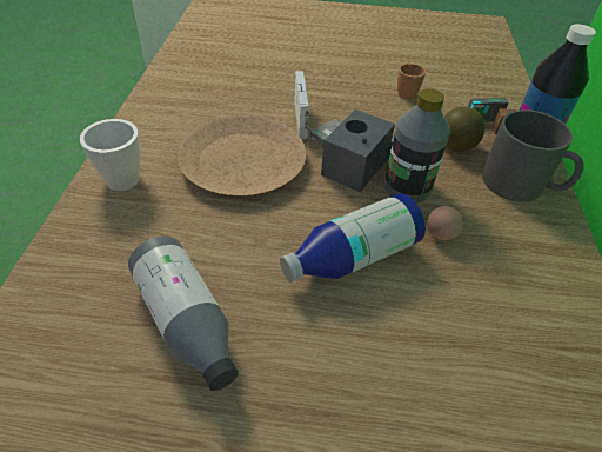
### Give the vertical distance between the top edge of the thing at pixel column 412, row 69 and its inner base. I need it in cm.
4.4

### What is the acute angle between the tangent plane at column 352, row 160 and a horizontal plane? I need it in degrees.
90

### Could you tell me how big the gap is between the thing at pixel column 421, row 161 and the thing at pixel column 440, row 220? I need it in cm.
4.0

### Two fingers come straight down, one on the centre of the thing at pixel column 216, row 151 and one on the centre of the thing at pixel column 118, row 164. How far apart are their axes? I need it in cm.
17.0

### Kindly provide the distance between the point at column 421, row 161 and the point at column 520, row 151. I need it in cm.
13.0

